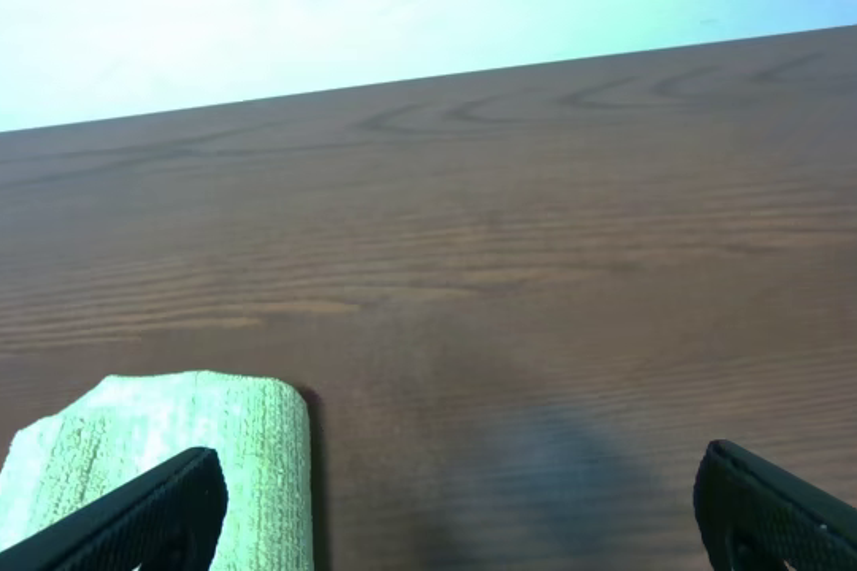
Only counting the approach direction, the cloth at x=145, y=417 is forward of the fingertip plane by 11.2 cm.
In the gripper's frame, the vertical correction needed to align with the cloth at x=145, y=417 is 8.4 cm down.
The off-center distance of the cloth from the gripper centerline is 13.9 cm to the left.
